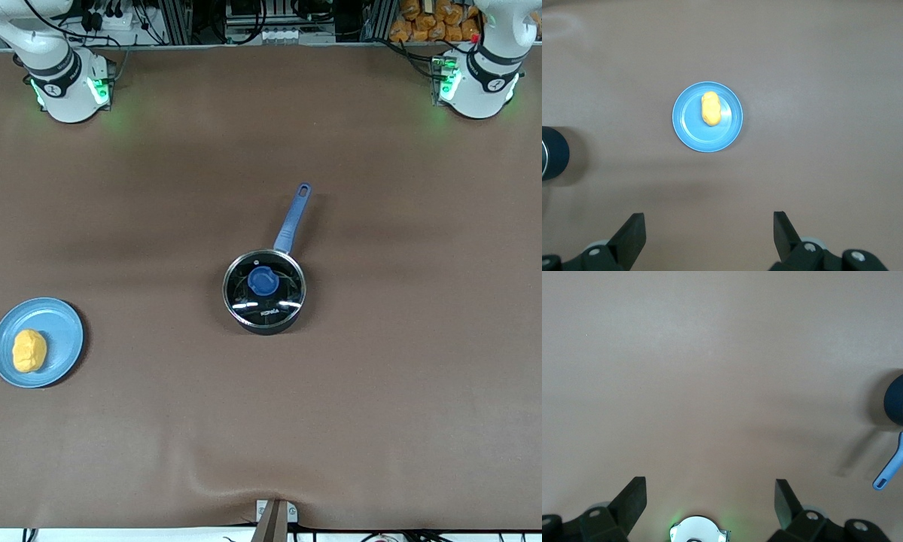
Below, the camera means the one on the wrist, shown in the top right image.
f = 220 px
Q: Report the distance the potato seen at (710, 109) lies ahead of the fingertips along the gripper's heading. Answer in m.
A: That'd be 0.439 meters.
